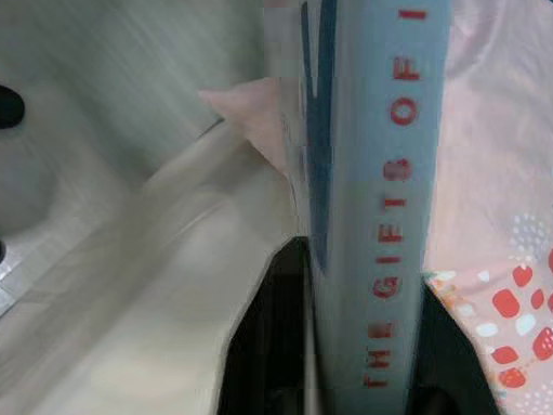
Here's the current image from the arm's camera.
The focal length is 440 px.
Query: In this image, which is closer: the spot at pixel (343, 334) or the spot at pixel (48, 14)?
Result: The spot at pixel (343, 334).
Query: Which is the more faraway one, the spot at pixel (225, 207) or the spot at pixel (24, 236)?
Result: The spot at pixel (24, 236).
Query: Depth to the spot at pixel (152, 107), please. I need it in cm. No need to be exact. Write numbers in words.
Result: Seventy-six centimetres.
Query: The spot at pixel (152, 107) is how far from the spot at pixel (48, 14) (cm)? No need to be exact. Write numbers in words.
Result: Twenty centimetres.
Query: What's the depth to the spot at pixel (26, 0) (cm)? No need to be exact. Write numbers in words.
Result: Sixty-eight centimetres.
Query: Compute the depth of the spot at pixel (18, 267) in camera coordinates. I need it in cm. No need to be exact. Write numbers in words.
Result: Sixty-six centimetres.
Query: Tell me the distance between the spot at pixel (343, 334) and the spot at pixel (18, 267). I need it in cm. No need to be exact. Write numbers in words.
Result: Seventy-one centimetres.
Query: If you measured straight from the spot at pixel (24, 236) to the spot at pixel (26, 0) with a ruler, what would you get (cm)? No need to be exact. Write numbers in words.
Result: Thirty-six centimetres.
